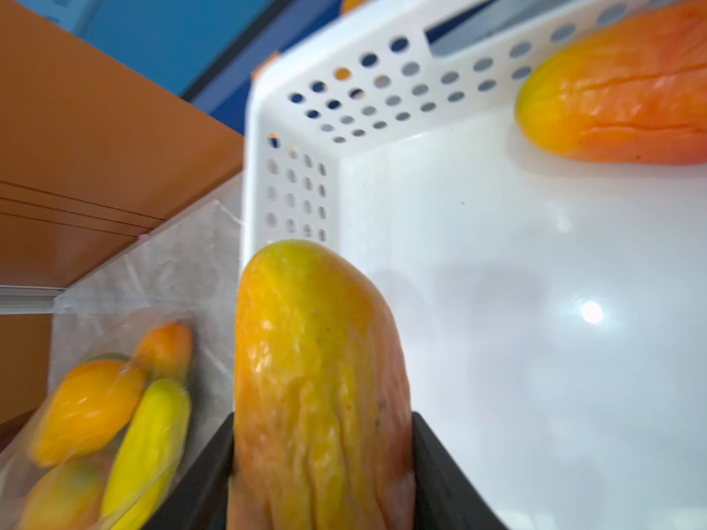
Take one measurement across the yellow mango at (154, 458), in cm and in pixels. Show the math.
Physical span ≈ 4.8 cm
Opposite edges: (121, 445), (176, 468)
Span in the image = √((176 − 121)² + (468 − 445)²) = 60 px
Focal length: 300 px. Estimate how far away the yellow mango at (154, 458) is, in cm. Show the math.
Depth = focal length × physical span / span in the image = 300 × 4.8 / 60 = 24.0 cm
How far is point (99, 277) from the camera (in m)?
0.486
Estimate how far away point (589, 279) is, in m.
0.141
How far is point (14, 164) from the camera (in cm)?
27.5
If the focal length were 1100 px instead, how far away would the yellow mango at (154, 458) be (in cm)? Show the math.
Depth = focal length × physical span / span in the image = 1100 × 4.8 / 60 = 88.0 cm
